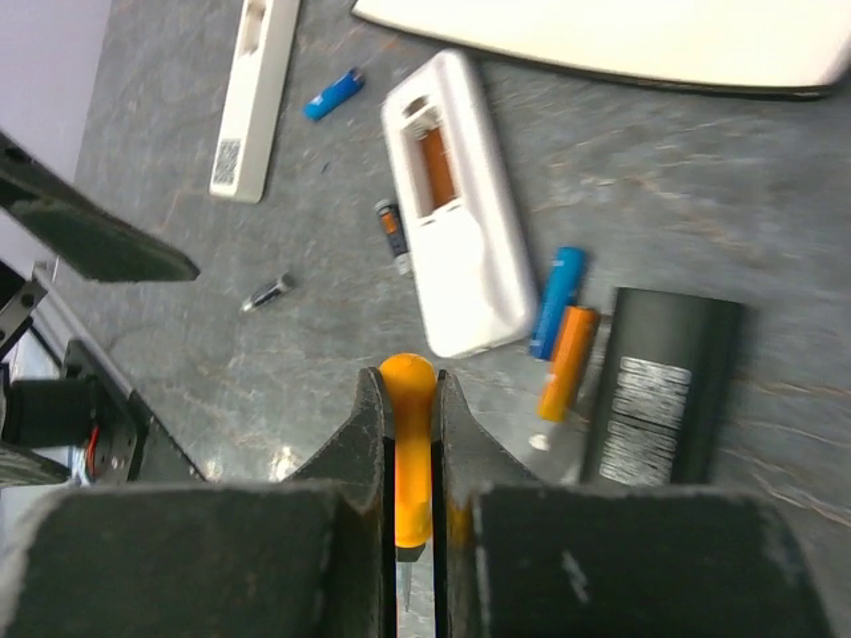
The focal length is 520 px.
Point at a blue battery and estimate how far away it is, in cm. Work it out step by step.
Pixel: (568, 265)
Edge pixels: (542, 359), (573, 248)
Apparent size = sqrt((573 - 542)**2 + (359 - 248)**2) = 115 px
Real size ~ 4.2 cm
Distance = focal length * real size / apparent size = 520 * 4.2 / 115 = 19.0 cm
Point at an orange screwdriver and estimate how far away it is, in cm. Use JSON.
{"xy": [408, 375], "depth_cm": 13.3}
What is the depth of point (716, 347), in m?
0.153
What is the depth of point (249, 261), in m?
0.341
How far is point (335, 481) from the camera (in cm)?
8.0
